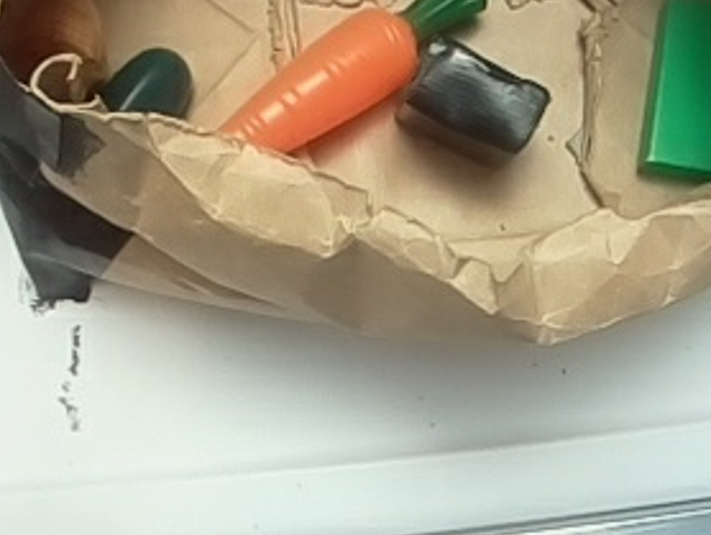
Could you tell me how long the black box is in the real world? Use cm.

3.9

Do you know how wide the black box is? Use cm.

2.6

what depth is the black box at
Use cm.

25.4

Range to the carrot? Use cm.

27.6

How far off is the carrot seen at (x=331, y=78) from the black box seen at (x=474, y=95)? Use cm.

5.0

